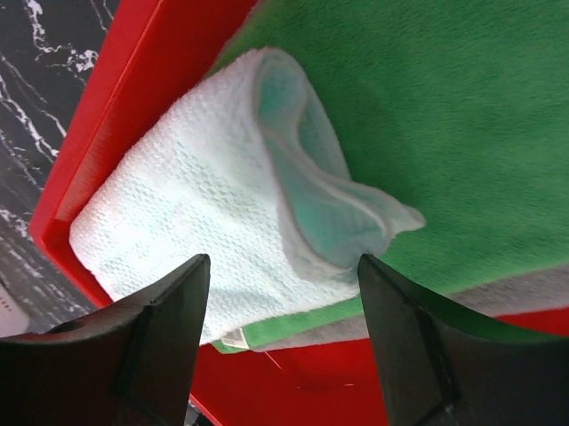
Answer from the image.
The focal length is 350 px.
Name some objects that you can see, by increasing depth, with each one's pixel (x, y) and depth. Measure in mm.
green towel: [457, 110], 117 mm
red box: [153, 51], 128 mm
gray towel: [548, 289], 149 mm
green towel: [261, 333], 248 mm
white plastic object: [13, 320], 681 mm

